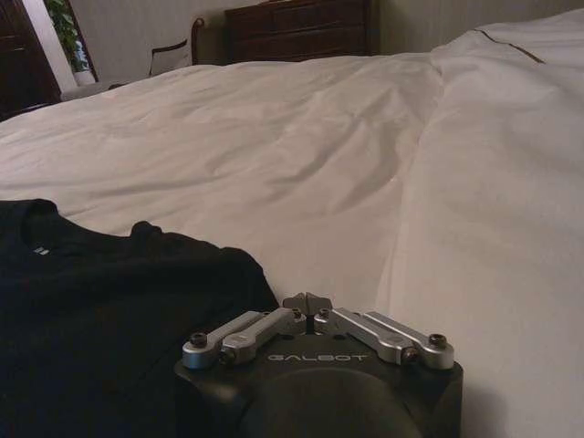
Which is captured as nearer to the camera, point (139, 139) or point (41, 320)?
point (41, 320)

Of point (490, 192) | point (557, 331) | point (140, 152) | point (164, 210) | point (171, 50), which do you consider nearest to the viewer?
point (557, 331)

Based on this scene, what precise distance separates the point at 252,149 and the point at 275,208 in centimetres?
20.4

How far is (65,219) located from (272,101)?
0.505m

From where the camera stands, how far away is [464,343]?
147mm

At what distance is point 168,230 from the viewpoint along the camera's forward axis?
38.0cm

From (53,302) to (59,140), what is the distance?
0.576 meters

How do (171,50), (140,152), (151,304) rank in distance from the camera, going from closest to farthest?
(151,304) < (140,152) < (171,50)

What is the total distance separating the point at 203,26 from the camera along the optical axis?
273.0cm

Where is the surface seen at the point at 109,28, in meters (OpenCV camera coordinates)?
(-1.900, -2.062, 3.785)

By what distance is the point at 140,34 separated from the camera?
3707 mm

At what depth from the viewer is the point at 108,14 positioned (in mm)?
3715

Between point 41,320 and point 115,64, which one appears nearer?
point 41,320

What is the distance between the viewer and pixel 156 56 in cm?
368.7

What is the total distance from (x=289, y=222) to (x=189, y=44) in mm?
2958

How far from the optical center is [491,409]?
0.407 feet

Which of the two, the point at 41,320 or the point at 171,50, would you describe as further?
the point at 171,50

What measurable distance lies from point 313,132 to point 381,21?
2.903 metres

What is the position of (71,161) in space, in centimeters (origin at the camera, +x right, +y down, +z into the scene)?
(-35.4, -9.7, 58.0)

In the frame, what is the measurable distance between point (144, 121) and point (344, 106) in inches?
17.00

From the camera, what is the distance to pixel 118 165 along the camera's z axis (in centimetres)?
54.7

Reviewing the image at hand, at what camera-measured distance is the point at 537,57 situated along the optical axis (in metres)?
0.459

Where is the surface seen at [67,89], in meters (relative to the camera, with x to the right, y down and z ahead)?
(-2.899, -1.730, 4.654)
